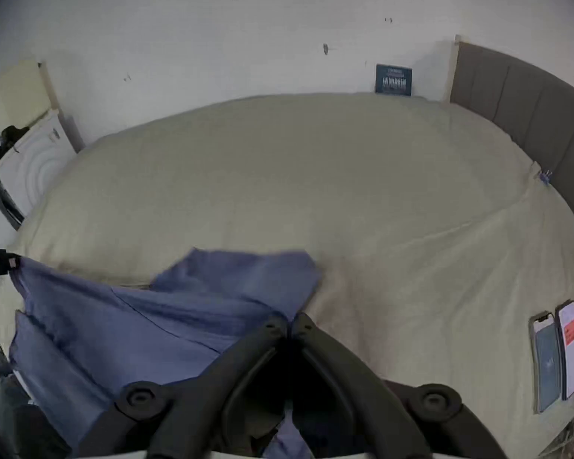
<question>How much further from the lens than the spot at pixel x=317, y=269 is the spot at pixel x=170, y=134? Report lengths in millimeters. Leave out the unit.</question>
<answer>398</answer>
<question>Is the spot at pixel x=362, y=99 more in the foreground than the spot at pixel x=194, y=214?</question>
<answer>nope</answer>
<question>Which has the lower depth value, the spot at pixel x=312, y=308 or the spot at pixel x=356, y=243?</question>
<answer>spot at pixel x=312, y=308</answer>
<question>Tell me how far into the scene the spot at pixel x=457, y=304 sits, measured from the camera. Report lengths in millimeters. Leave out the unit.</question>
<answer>181</answer>
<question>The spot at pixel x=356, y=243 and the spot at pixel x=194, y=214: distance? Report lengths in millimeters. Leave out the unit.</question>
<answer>253</answer>
